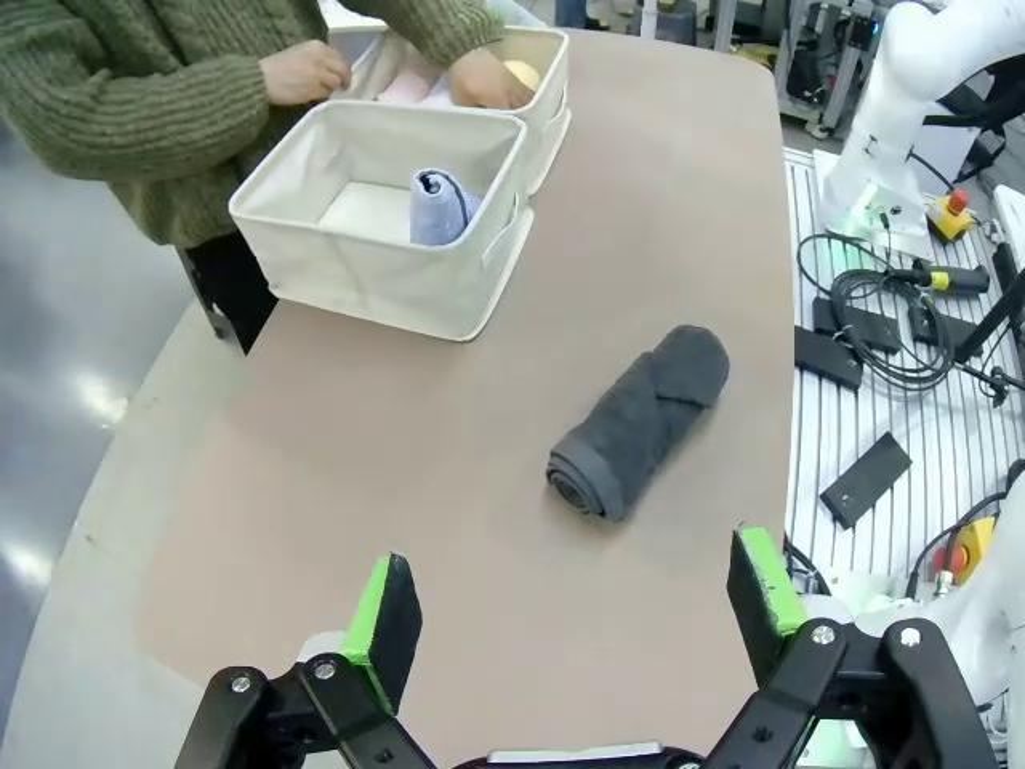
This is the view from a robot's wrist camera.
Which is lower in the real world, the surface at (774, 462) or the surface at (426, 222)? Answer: The surface at (774, 462).
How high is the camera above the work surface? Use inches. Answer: 20.1 inches.
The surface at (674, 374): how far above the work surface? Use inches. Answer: 3.0 inches.
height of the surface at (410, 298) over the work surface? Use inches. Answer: 2.3 inches.
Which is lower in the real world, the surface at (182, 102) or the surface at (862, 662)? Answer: The surface at (182, 102).
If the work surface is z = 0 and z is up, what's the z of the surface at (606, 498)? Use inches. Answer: 2.6 inches.
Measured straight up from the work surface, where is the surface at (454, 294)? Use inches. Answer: 3.1 inches.
